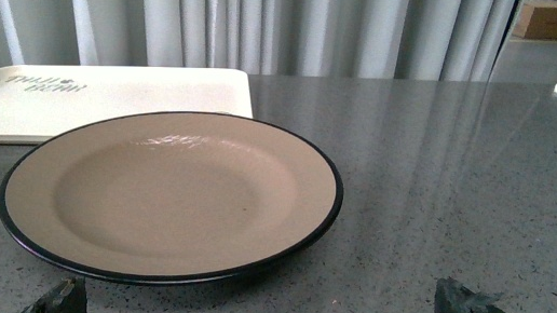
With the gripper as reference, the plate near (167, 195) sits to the left.
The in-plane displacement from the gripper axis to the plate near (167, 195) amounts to 5 centimetres left and 9 centimetres down.
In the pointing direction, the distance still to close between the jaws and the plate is 21 centimetres.
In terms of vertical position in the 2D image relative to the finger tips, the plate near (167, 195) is further up.
